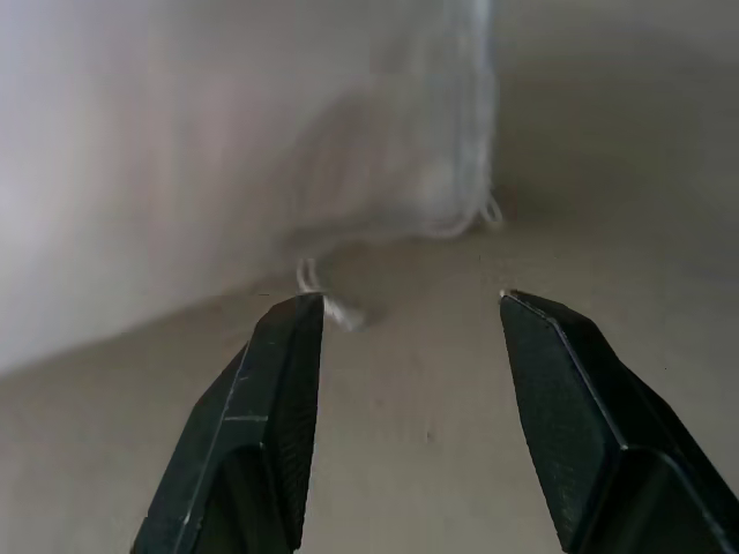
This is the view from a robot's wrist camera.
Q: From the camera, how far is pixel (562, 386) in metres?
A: 0.071 m.
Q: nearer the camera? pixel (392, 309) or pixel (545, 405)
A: Pixel (545, 405).
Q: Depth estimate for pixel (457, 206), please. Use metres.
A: 0.191 m.
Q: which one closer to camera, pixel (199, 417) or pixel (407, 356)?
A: Pixel (199, 417).
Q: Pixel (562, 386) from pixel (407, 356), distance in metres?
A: 0.080 m.
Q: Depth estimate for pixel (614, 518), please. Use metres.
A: 0.061 m.
